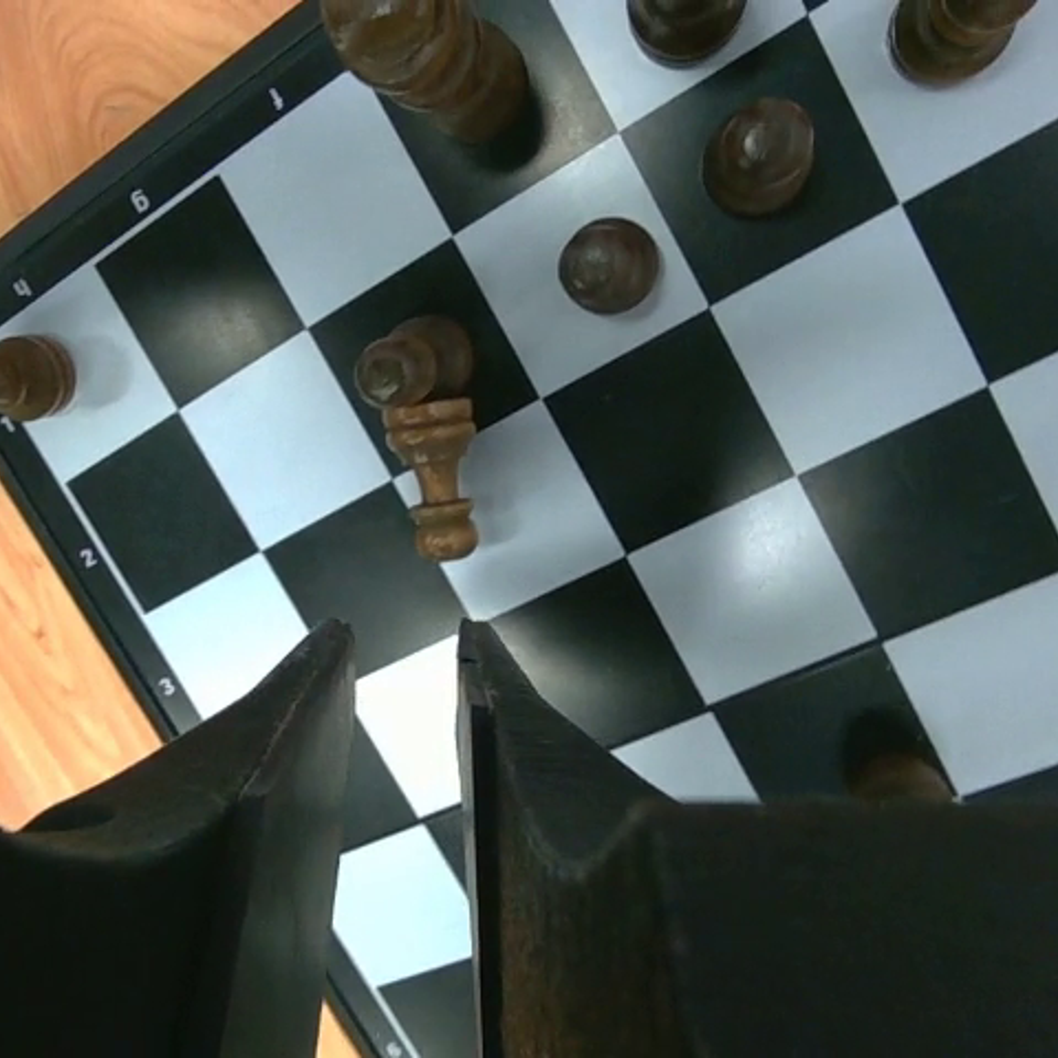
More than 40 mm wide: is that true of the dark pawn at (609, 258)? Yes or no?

no

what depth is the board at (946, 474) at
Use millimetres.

roughly 153 mm

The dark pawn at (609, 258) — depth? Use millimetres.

roughly 148 mm

